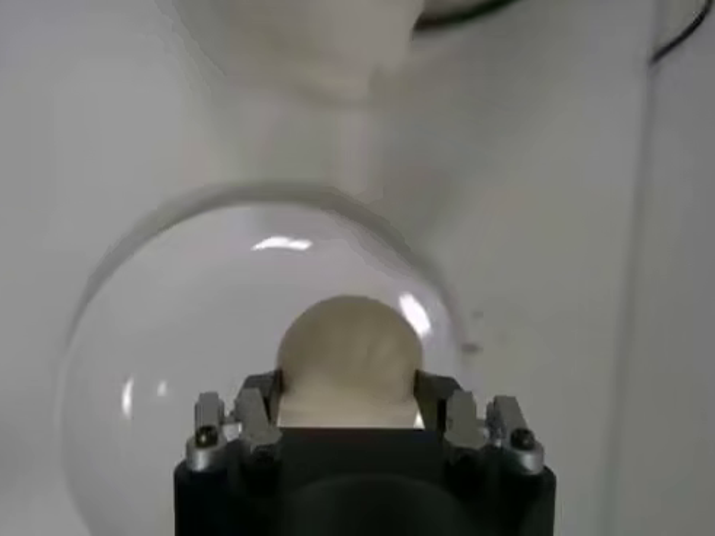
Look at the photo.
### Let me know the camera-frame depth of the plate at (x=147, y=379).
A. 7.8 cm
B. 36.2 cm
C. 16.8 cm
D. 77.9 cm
B.

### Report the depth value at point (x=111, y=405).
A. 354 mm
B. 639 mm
A.

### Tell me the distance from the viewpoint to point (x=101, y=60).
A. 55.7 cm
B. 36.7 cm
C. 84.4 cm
B.

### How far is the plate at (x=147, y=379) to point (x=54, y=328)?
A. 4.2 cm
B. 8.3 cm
B.

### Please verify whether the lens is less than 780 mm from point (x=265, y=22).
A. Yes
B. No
A.

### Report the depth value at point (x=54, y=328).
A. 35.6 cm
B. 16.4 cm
A.

